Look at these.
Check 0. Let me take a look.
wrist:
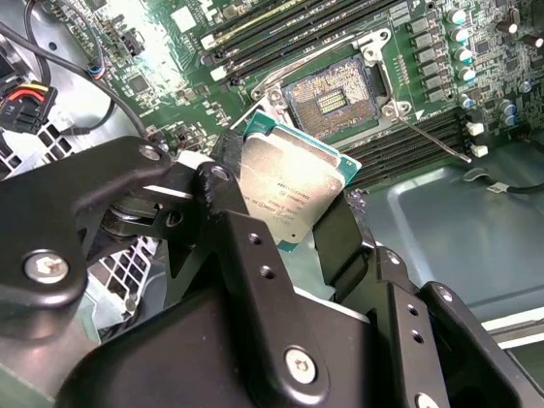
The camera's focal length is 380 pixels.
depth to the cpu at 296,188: 0.147 metres
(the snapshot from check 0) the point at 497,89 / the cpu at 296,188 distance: 0.215 metres
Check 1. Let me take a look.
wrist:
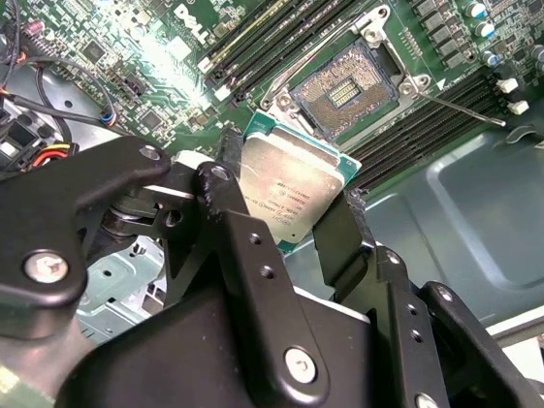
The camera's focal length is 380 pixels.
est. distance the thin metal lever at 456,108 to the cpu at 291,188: 0.189 metres
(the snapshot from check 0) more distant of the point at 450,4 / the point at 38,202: The point at 450,4
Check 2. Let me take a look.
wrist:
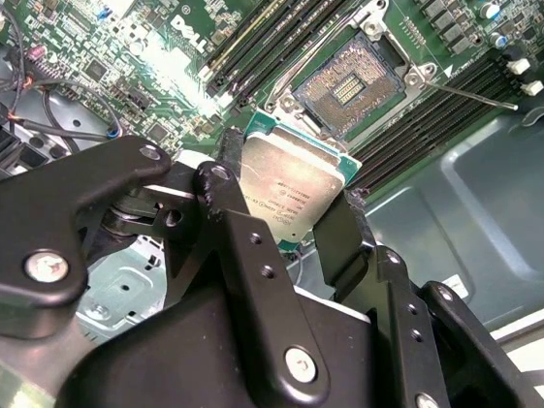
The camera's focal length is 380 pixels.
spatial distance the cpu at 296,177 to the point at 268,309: 0.081 metres
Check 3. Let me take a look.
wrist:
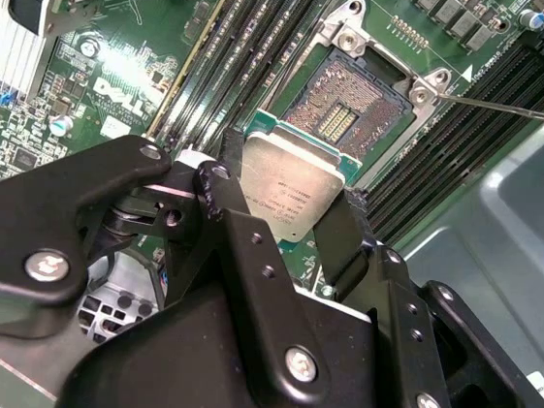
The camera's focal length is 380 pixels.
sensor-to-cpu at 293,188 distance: 0.148 metres
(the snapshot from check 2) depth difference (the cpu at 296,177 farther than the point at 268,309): 0.075 metres
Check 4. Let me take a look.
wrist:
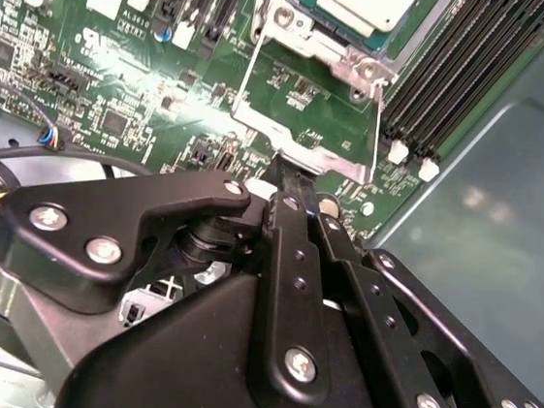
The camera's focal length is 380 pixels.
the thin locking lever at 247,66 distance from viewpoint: 0.181 metres
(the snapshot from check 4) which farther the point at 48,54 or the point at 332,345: The point at 48,54
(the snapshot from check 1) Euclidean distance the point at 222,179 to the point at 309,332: 0.056 metres
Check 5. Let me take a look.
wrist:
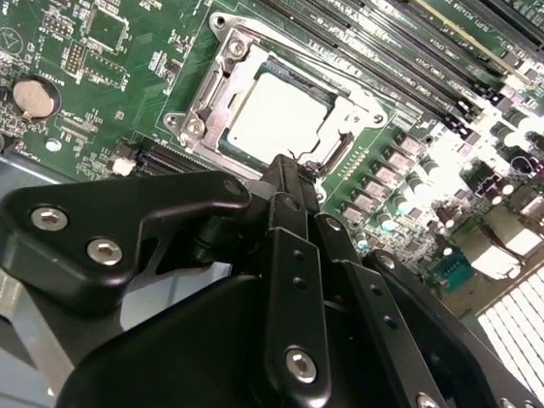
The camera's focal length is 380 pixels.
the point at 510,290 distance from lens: 0.224 metres
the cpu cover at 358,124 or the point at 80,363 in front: The point at 80,363
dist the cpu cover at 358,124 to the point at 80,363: 0.174 metres
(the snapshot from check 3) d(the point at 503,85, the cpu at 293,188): 0.125 metres
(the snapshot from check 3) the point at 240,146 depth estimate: 0.137 metres
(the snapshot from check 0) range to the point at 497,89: 0.277 metres
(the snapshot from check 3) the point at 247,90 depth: 0.188 metres
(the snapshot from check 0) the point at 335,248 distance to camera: 0.140 metres
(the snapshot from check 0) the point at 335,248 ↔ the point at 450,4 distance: 0.200 metres
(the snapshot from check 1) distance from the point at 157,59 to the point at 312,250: 0.194 metres
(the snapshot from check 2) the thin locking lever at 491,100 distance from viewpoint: 0.268 metres
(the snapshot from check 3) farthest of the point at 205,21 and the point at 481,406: The point at 205,21
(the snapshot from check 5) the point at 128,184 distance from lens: 0.090 metres
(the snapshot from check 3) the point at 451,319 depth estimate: 0.108 metres
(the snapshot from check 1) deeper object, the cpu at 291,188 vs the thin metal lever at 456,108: The thin metal lever
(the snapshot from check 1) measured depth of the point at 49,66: 0.257 metres
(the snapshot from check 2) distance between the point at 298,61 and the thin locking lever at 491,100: 0.138 metres
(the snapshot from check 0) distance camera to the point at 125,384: 0.055 metres
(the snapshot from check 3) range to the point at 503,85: 0.190 metres
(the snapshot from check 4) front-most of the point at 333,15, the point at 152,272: The point at 152,272
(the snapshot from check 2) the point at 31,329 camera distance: 0.058 metres
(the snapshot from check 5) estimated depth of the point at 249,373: 0.065 metres
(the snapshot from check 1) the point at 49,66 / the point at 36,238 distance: 0.245 metres
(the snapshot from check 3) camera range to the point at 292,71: 0.184 metres
